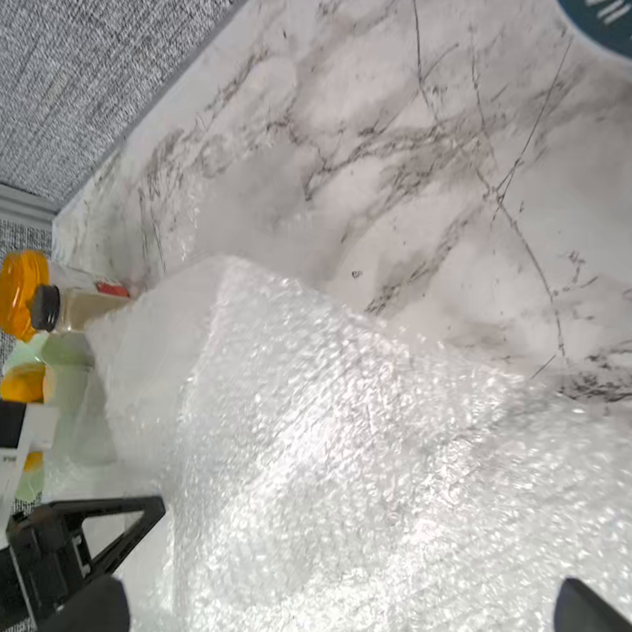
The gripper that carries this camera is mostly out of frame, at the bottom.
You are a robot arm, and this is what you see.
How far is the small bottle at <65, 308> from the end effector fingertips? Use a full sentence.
The separation between the fingertips and the small bottle at <65, 308> measures 449mm.
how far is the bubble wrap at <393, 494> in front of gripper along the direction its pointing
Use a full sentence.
Along the gripper's pointing direction, the bubble wrap lies ahead of the fingertips by 138mm.
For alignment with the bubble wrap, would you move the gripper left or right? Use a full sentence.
In this image, the bubble wrap sits on the gripper's right.
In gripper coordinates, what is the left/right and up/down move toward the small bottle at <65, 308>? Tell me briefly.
The gripper should go 277mm to the left and 64mm down.
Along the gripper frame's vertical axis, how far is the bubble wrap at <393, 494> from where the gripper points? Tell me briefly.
Shift 95mm down.
